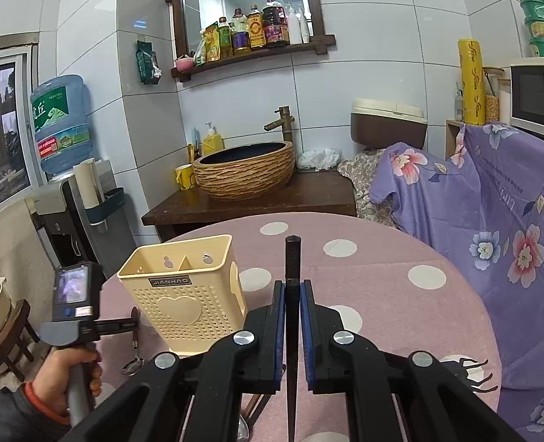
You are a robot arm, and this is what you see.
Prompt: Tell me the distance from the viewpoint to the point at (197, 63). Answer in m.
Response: 0.958 m

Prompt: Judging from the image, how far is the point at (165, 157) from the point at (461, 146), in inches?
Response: 48.9 in

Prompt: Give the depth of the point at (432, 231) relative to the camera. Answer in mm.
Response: 587 mm

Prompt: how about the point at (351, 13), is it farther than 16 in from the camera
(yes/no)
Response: Yes

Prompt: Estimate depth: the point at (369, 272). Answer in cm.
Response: 42.6 cm

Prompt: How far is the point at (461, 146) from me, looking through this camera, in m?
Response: 0.737 m

